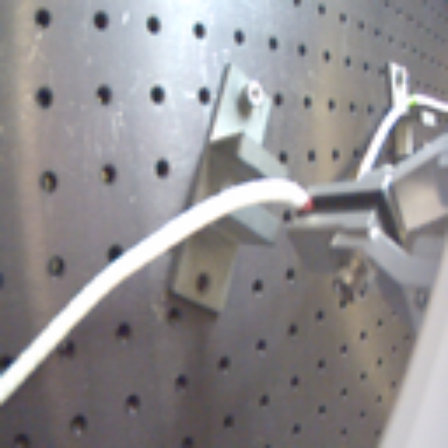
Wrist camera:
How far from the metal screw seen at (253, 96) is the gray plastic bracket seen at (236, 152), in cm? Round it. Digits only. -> 4
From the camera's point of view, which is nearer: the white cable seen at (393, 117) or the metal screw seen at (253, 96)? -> metal screw
